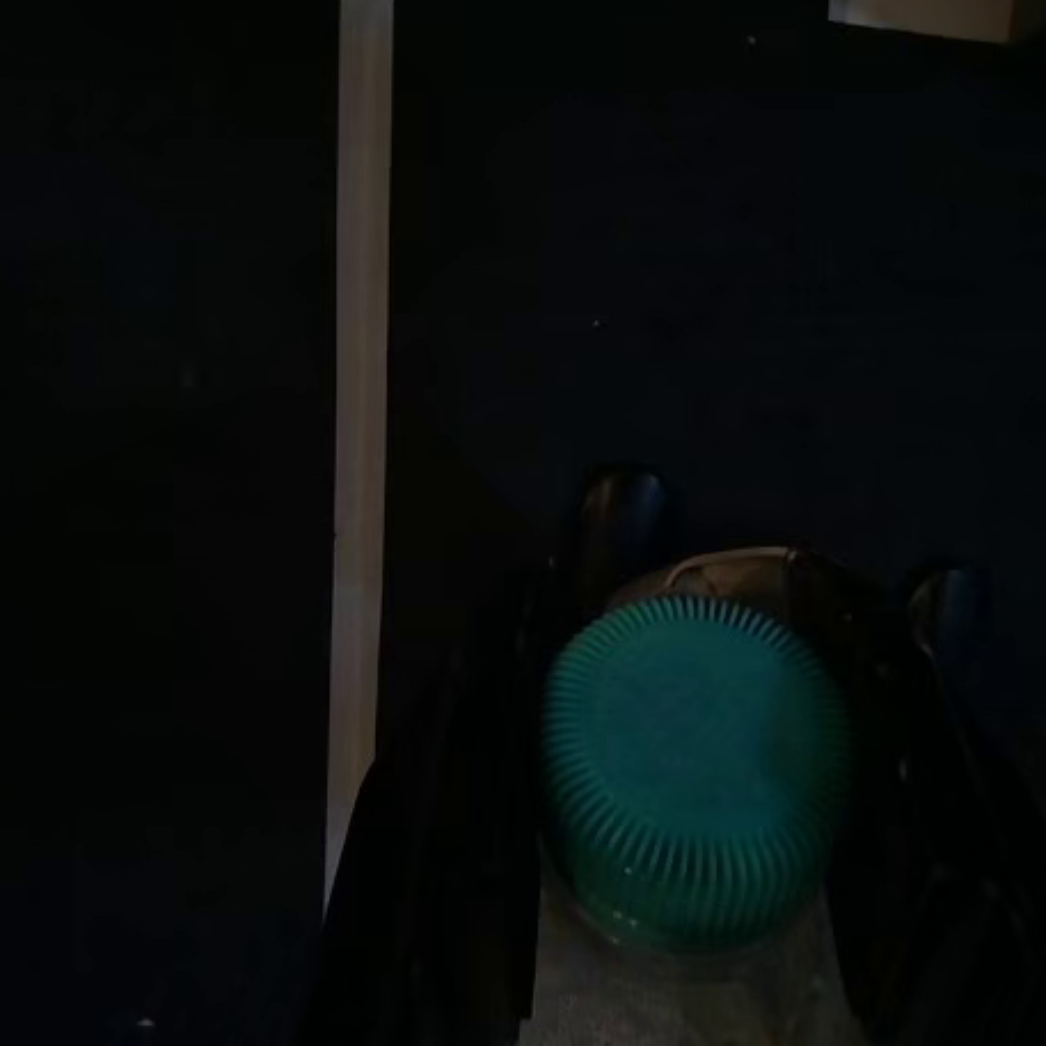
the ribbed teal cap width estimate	2.7 cm.
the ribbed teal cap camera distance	7.9 cm.
